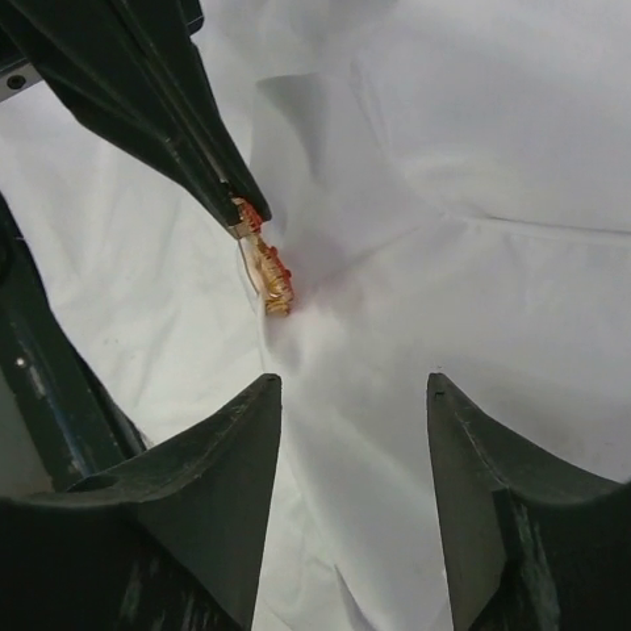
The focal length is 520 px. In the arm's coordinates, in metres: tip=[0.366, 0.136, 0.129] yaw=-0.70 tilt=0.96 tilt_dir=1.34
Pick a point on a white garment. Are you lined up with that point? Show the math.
White garment: at (410, 130)
Where the gripper would land if it went straight down: (477, 352)
Offset right in the picture ≈ -0.032 m
Offset up in the picture ≈ 0.101 m
Picture right, in the arm's axes = (cos(yaw), sin(yaw)) = (cos(-0.70), sin(-0.70)) = (0.765, -0.644)
Picture up, in the arm's axes = (-sin(yaw), cos(yaw)) = (0.644, 0.765)
Move = offset right × picture right + offset up × picture up = -0.032 × (0.765, -0.644) + 0.101 × (0.644, 0.765) = (0.041, 0.098) m
Goal = tip + move = (0.366, 0.136) + (0.041, 0.098) = (0.407, 0.234) m
Length of the move = √(0.041² + 0.098²) = 0.106 m
Lined up (within 0.02 m)? 0.106 ≥ 0.02, so no
